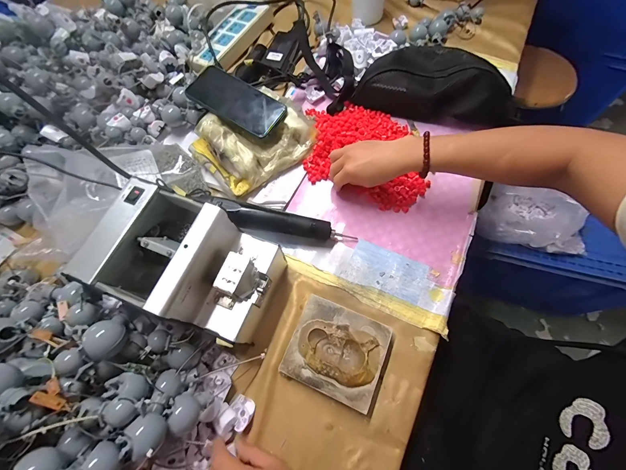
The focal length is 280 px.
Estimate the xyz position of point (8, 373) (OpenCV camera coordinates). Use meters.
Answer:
(-0.267, 0.121, 0.244)

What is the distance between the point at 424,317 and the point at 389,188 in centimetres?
20.4

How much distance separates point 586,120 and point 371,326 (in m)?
2.032

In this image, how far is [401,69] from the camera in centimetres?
48.8

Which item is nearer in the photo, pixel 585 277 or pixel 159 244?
pixel 159 244

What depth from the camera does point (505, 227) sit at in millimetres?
787

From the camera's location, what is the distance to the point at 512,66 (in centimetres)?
58.5

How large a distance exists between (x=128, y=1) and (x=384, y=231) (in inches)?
33.61

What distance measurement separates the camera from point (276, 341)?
1.256 feet

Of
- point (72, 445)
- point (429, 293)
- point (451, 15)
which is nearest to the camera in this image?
point (72, 445)

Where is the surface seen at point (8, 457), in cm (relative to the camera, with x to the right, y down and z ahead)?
(-24.9, 18.2, 22.7)

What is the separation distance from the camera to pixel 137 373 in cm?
28.6

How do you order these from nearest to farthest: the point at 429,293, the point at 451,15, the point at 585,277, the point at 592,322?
the point at 429,293, the point at 451,15, the point at 585,277, the point at 592,322

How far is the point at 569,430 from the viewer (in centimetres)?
22.1

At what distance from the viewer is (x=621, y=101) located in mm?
1771

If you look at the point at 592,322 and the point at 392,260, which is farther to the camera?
the point at 592,322

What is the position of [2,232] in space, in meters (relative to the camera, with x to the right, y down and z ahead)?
(-0.557, -0.005, 0.498)

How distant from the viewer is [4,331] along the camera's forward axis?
0.283 m

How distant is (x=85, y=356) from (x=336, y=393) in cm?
26.6

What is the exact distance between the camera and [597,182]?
287 mm

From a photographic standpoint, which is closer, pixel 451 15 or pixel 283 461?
pixel 283 461

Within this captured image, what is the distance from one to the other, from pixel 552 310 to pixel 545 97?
894mm

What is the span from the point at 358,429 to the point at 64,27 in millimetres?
941
